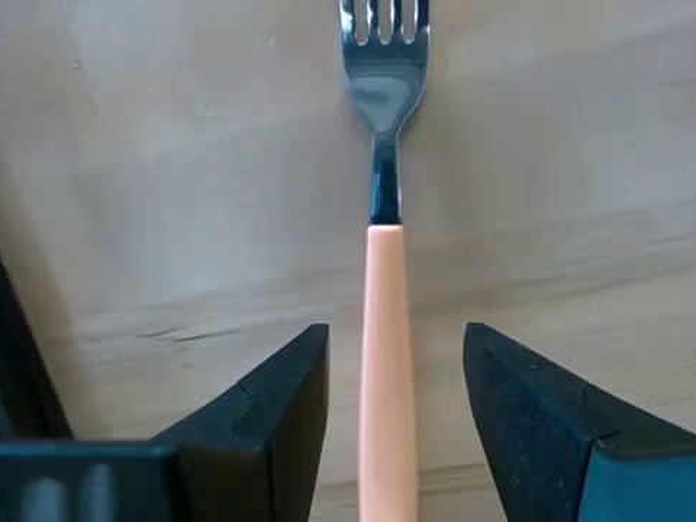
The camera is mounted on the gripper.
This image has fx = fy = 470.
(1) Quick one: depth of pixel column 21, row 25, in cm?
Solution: around 13.7 cm
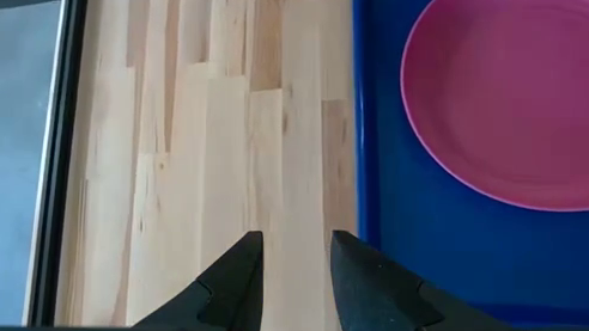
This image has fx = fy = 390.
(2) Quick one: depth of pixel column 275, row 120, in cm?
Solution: around 44.6 cm
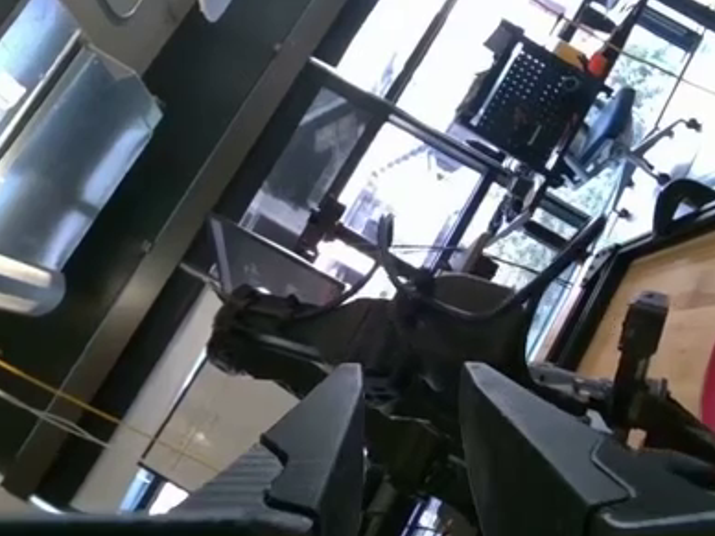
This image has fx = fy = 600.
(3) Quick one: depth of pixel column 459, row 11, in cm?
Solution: around 416.7 cm
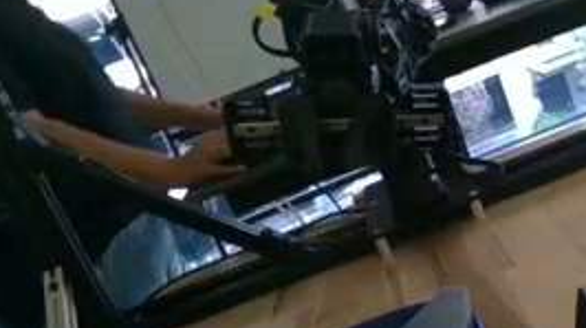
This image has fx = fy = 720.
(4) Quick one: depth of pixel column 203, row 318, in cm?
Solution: around 81.9 cm
